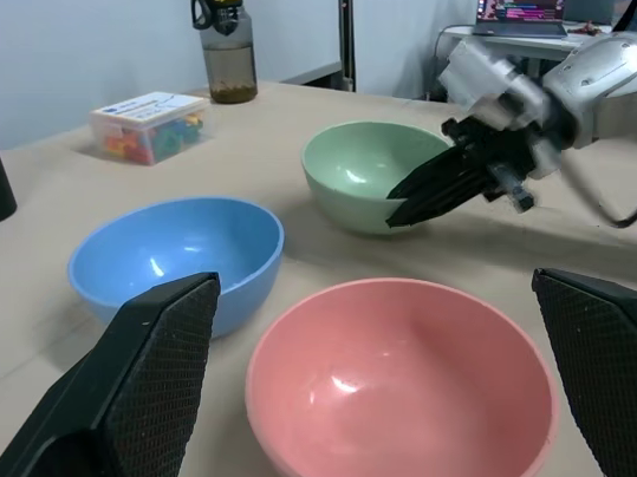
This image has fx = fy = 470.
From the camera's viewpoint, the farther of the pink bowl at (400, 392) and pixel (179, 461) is the pink bowl at (400, 392).
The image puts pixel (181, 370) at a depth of 7.9 centimeters.
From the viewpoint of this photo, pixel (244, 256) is 36.4 centimeters away.
